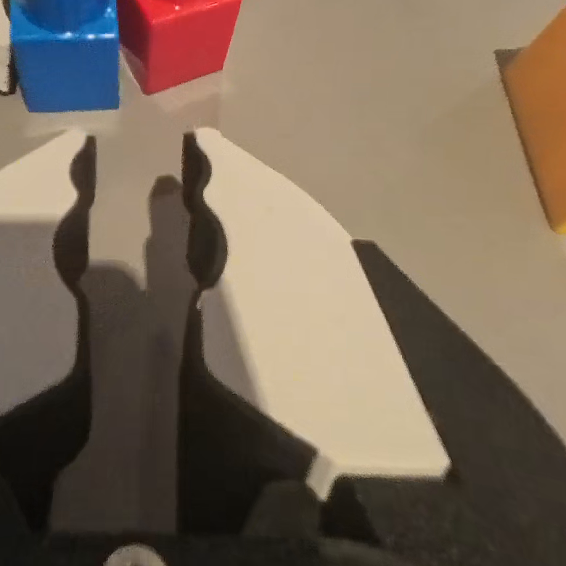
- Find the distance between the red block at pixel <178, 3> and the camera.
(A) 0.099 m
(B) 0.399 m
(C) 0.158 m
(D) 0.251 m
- C
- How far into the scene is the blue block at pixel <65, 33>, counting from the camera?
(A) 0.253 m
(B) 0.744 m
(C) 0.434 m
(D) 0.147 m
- D
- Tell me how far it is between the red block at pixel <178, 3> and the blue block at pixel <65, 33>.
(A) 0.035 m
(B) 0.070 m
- A
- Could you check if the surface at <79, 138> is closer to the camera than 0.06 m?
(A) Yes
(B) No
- B
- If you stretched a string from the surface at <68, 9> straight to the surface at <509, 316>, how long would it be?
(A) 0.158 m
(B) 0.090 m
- A
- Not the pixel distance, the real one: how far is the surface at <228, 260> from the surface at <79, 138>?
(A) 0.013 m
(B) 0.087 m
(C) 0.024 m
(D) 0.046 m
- D
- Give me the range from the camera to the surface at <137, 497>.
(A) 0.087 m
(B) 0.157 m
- B
